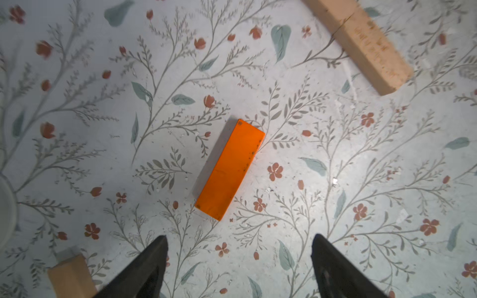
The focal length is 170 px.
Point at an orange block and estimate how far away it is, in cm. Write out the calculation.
Position in the image: (246, 140)
Endpoints: (207, 214), (252, 126)
Size in pixels = √((252 - 207)² + (214 - 126)²) = 99 px
Real size ≈ 8.7 cm
Distance from the camera = focal length · real size / size in pixels = 170 · 8.7 / 99 = 14.9 cm
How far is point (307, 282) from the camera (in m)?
0.173
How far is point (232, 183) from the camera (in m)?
0.156
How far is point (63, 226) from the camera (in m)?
0.170
